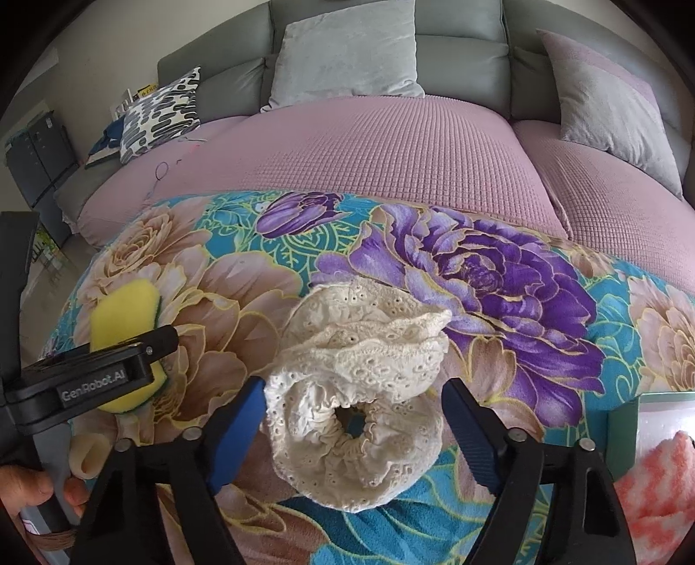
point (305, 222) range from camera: 8.3 in.
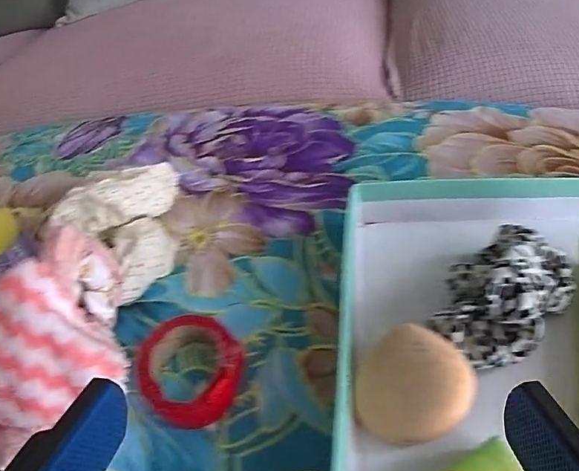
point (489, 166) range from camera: 11.4 in.
